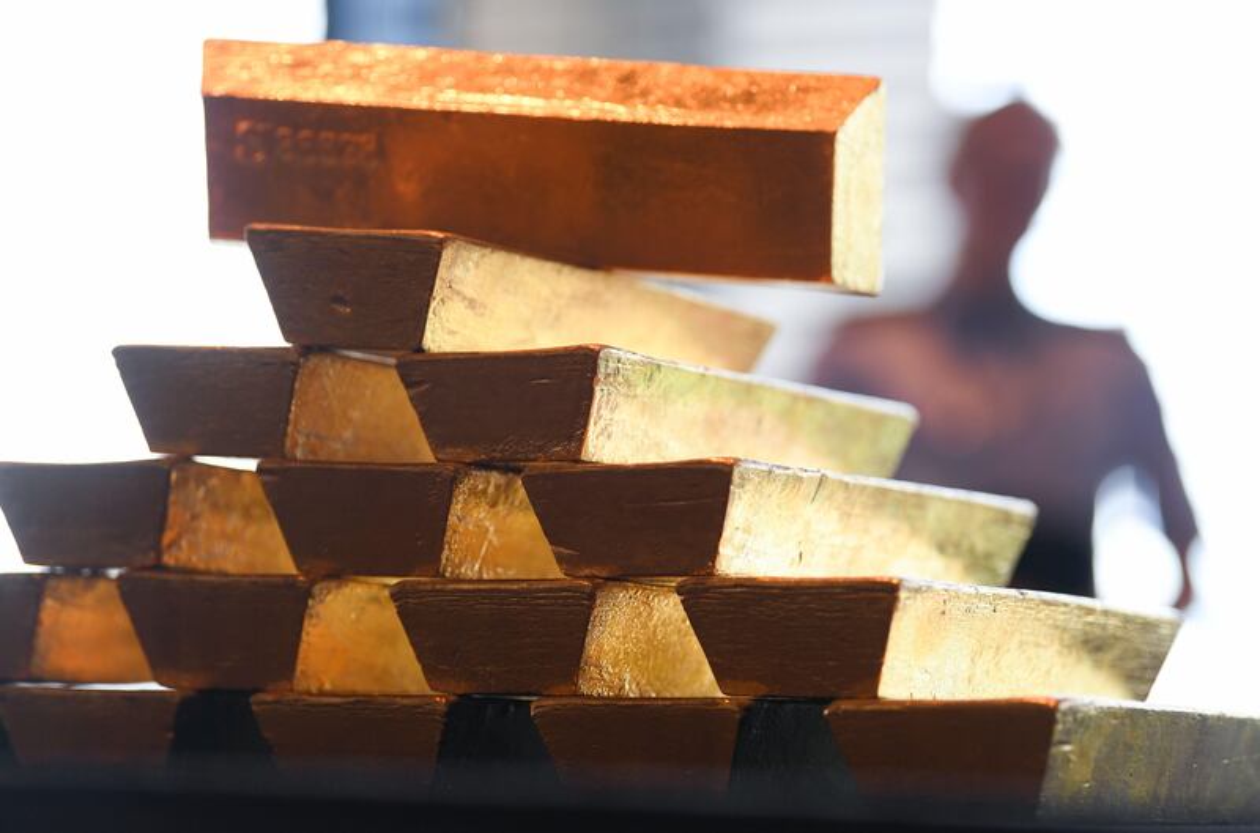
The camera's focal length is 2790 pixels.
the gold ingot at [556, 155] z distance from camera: 102.4 centimeters
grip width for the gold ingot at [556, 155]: 7.2 centimeters
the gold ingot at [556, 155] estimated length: 25.0 centimeters
